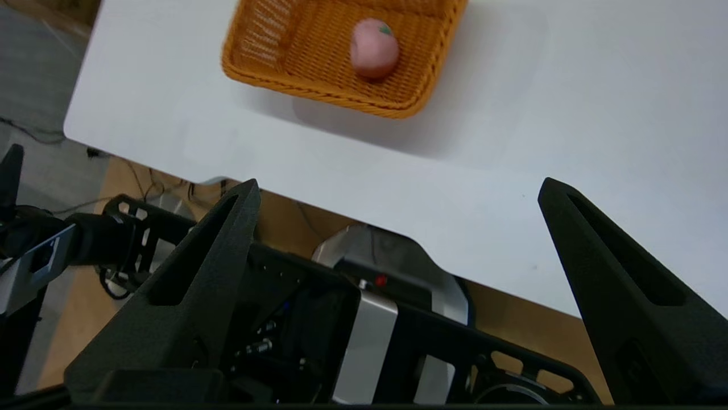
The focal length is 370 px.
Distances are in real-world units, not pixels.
est. distance the spot at (456, 226) to the spot at (335, 20): 0.31 m
the spot at (335, 20) range from camera: 0.48 m
the spot at (456, 226) or the spot at (689, 333) farther away: the spot at (456, 226)
the spot at (313, 28)/the spot at (704, 191) farther from lens: the spot at (313, 28)
